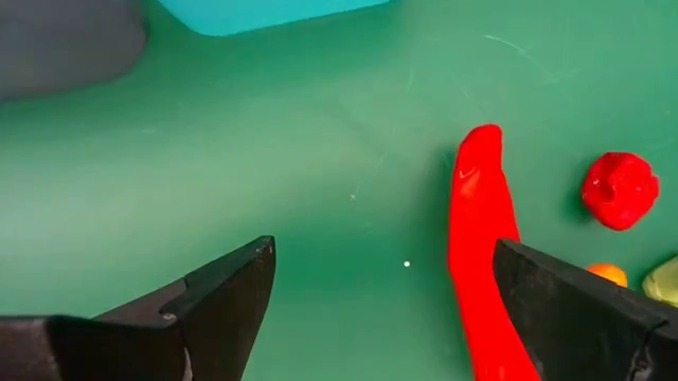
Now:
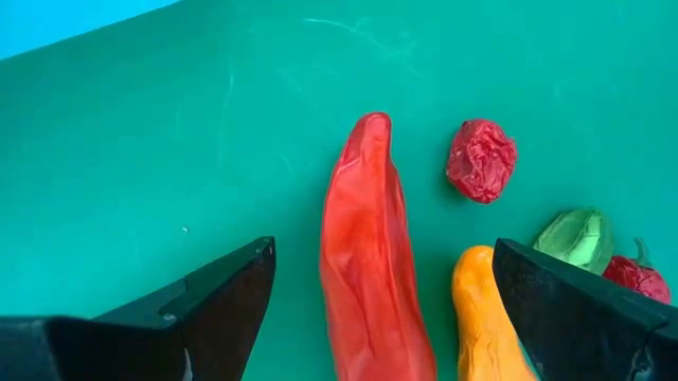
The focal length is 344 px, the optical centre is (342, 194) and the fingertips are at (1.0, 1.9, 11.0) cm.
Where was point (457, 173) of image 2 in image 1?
[592, 198]
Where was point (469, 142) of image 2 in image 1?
[611, 172]
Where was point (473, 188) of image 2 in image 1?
[607, 215]
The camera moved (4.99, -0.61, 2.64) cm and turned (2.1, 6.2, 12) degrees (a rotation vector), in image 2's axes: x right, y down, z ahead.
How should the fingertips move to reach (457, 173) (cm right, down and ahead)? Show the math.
Same point in image 1: (592, 198)
Lens distortion: small
With the camera's turn undone = (592, 198) rotated by (-2.1, -6.2, -12) degrees = (536, 165)
Disparity in x = 536 − 457 = 79 px
Pixels from centre = 536 − 342 = 194 px
Depth = (focal length × move right − pixels from centre × move ahead) ÷ disparity = (344 × 4.99 − 194 × 2.64) ÷ 79 = (1716.56 − 512.16) ÷ 79 = 1204.4 ÷ 79 = 15.2 cm
Right of the camera = (x − centre x) × depth ÷ focal length = (457 − 342) × 15.2 ÷ 344 = 5.1 cm
Down from the camera = (y − centre y) × depth ÷ focal length = (173 − 194) × 15.2 ÷ 344 = -0.9 cm
Offset = (right, down, depth) − fingertips = (5.1, -0.9, 15.2) − (1.0, 1.9, 11.0) = (4.1, -2.8, 4.2) cm
Between the fingers? no
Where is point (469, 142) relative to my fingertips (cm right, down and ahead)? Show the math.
Same point in image 1: (611, 172)
Lens distortion: small
With the camera's turn undone = (611, 172) rotated by (-2.1, -6.2, -12) degrees = (547, 138)
Disparity in x = 547 − 469 = 78 px
Pixels from centre = 547 − 342 = 205 px
Depth = (focal length × move right − pixels from centre × move ahead) ÷ disparity = (344 × 4.99 − 205 × 2.64) ÷ 78 = (1716.56 − 541.2) ÷ 78 = 1175.36 ÷ 78 = 15.1 cm
Right of the camera = (x − centre x) × depth ÷ focal length = (469 − 342) × 15.1 ÷ 344 = 5.6 cm
Down from the camera = (y − centre y) × depth ÷ focal length = (142 − 194) × 15.1 ÷ 344 = -2.3 cm
Offset = (right, down, depth) − fingertips = (5.6, -2.3, 15.1) − (1.0, 1.9, 11.0) = (4.6, -4.2, 4.1) cm
Between the fingers? no
